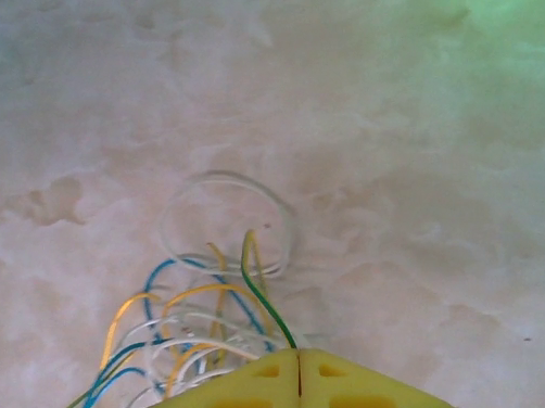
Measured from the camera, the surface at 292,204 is 7in away.
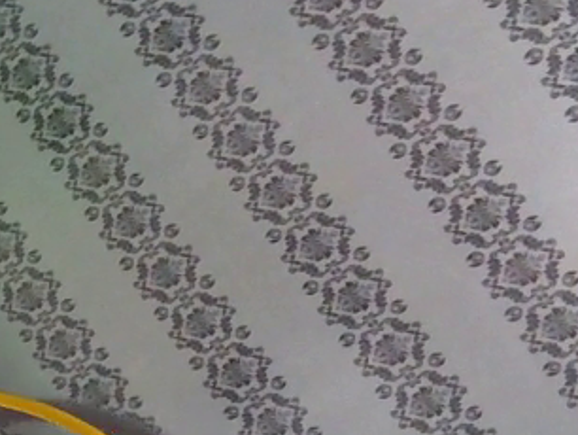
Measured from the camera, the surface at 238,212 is 28in away.
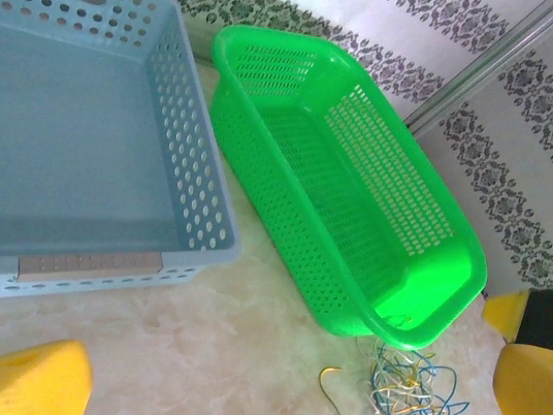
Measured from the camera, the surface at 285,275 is 17in away.
